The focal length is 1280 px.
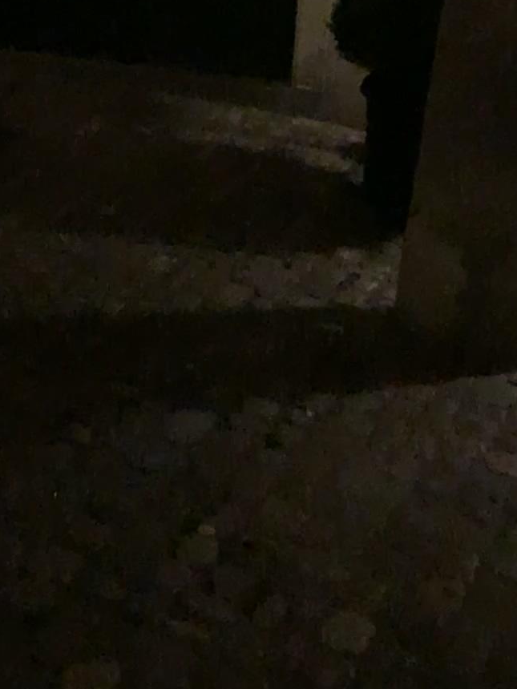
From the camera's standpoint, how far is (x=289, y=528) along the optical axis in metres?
2.70

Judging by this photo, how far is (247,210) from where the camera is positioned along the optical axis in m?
4.43

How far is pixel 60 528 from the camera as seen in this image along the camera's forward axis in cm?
260

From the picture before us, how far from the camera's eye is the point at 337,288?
390 centimetres

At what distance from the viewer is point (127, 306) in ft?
11.9

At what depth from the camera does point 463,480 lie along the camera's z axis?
297 cm

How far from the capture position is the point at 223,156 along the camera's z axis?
4952mm

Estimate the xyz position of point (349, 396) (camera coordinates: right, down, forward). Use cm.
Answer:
(23, 13, 332)

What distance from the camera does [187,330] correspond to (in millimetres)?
3533

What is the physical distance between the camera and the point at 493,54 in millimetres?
3182
